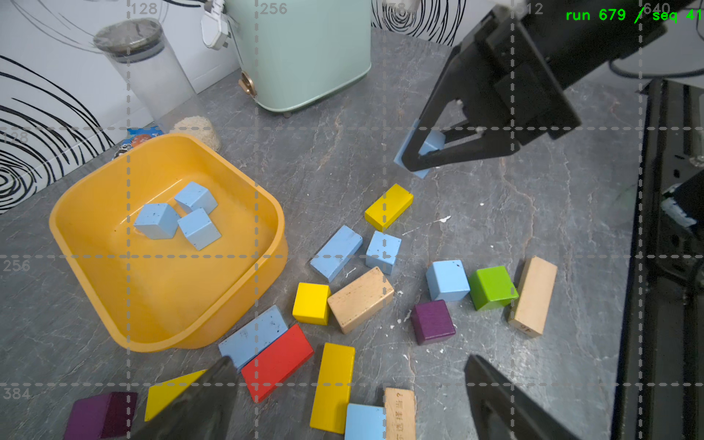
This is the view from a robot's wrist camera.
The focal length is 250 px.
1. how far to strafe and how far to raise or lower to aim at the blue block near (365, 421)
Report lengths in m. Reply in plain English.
Just 0.011 m to the right and 0.119 m down.
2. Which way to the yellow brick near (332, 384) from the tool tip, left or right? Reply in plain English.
Hmm, left.
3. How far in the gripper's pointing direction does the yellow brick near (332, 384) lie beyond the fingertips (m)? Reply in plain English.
0.067 m forward.
